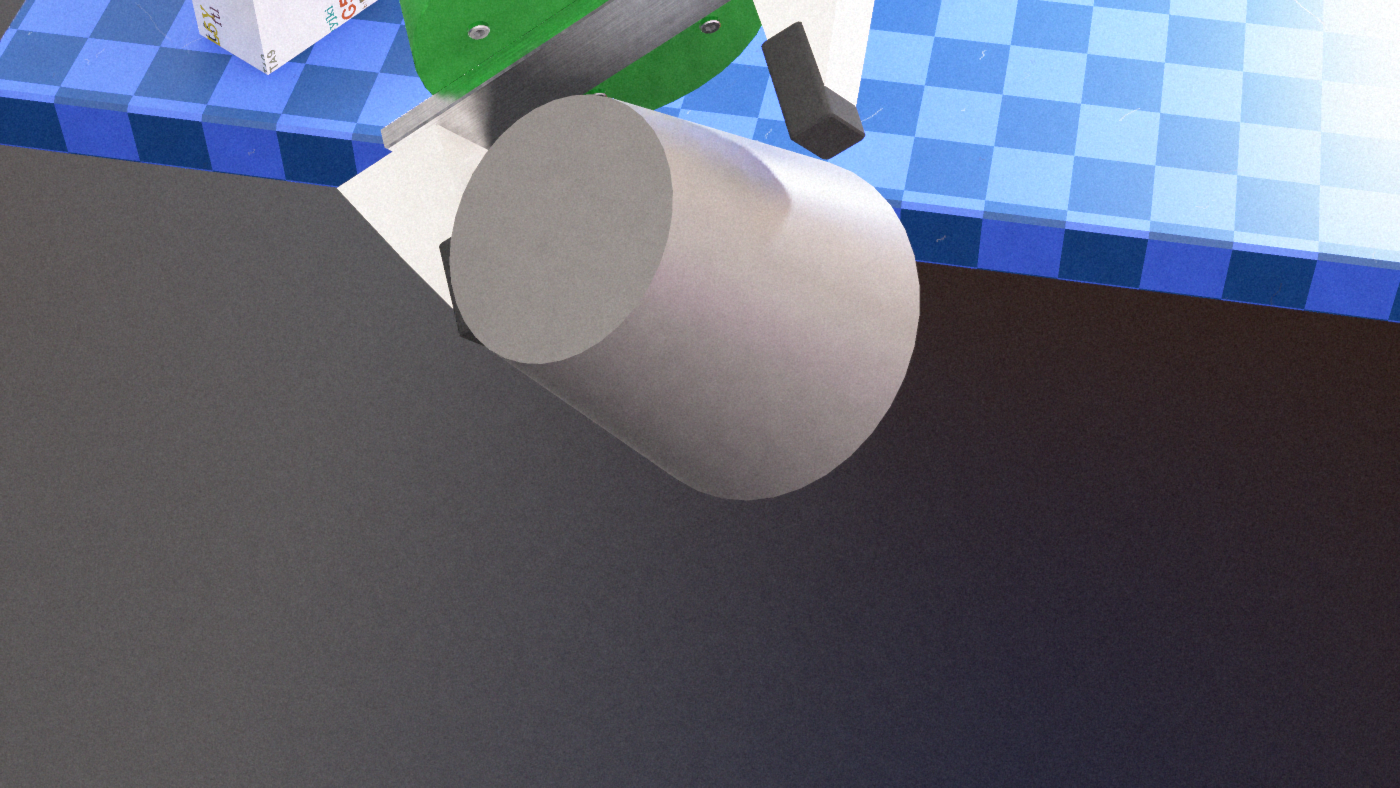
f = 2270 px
the cup near (689, 290) z distance from camera ... 44.5 centimetres
farther item, the spot at (912, 326) vs the spot at (305, 187) ... the spot at (305, 187)
more remote of the spot at (367, 228) and the spot at (17, 144) ... the spot at (367, 228)
sensor-to-spot at (640, 439) distance ... 48.3 centimetres
lens-to-spot at (654, 15) distance ... 50.7 centimetres
the spot at (150, 433) depth value ... 193.4 centimetres
